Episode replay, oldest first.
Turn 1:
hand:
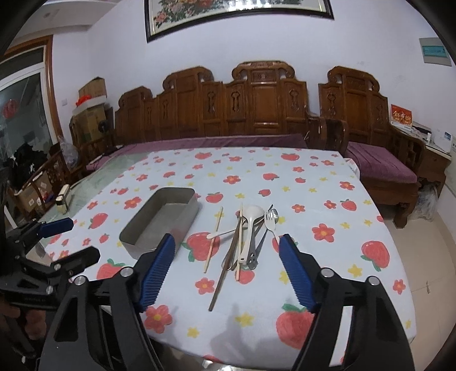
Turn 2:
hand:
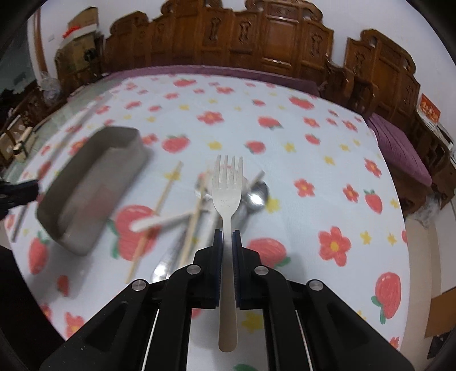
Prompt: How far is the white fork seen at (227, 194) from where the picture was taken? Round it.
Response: 14 centimeters

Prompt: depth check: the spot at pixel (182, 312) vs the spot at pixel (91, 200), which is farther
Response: the spot at pixel (91, 200)

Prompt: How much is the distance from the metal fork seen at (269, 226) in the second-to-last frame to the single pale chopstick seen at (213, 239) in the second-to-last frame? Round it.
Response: 13 centimeters

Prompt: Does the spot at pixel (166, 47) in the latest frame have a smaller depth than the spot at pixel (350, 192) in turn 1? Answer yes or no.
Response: no

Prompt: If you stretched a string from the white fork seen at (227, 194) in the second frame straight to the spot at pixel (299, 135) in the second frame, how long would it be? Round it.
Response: 27 centimeters

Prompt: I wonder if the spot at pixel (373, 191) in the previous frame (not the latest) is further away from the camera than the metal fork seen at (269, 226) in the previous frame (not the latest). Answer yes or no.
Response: yes

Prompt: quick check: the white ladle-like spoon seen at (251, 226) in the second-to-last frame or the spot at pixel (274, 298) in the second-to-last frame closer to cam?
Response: the spot at pixel (274, 298) in the second-to-last frame

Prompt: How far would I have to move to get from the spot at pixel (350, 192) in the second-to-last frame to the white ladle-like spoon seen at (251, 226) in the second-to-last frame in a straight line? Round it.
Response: 34 centimeters

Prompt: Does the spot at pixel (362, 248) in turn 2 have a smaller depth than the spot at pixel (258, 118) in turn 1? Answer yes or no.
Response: yes

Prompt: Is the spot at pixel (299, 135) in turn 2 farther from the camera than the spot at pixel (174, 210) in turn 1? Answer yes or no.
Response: no

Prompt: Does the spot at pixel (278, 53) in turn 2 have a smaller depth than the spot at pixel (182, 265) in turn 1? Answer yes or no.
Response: no

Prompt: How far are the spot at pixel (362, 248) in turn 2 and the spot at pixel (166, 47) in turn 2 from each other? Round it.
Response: 164 centimeters

